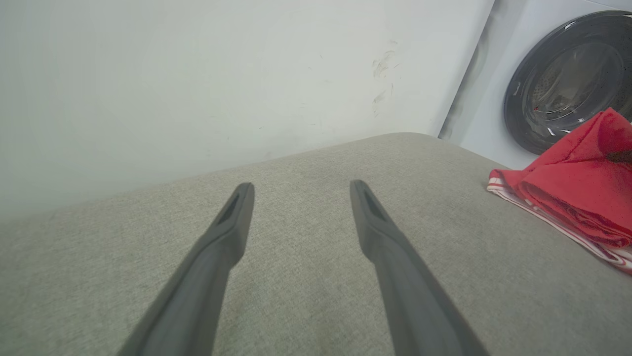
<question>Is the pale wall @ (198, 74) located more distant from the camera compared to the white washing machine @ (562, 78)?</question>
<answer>No.</answer>
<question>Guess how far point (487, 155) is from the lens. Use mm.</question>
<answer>It's about 977 millimetres away.</answer>
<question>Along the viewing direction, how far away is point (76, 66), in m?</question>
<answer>About 0.297 metres from the camera.</answer>
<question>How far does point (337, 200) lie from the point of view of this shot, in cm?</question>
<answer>Depth: 26.1 centimetres.</answer>
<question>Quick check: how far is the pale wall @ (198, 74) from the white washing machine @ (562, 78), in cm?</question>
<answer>About 109.2 centimetres, straight-line.</answer>
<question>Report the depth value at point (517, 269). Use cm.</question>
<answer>It's roughly 20.6 centimetres from the lens.</answer>
